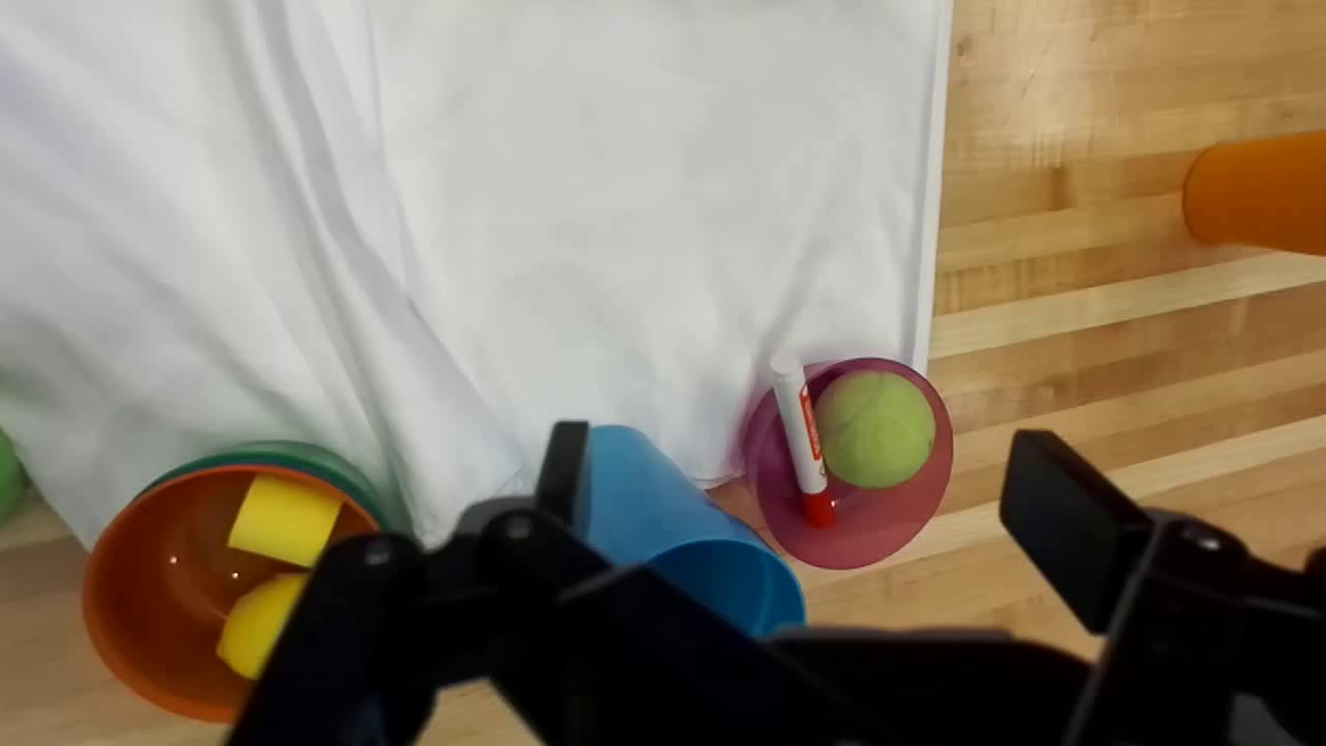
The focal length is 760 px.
Prompt: The yellow block located at (287, 511) to the yellow-green ball located at (872, 407), how far, in inches?
Response: 11.3

Prompt: what depth is the yellow block located at (287, 511) at
Give it in inches.
Response: 12.2

Prompt: Checking: how far is the light blue cup located at (660, 526) from my camera right now, in inches?
Response: 11.9

Prompt: Can the hand, opened 5 in, get around the yellow-green ball located at (872, 407)? (Y/N)
Response: Y.

Prompt: Work out which of the white marker located at (784, 366) and the orange bowl located at (168, 578) is closer to the camera.
Response: orange bowl

Prompt: Estimate how far from the lens the yellow-green ball located at (872, 407) is. Give it in inches.
Response: 16.1

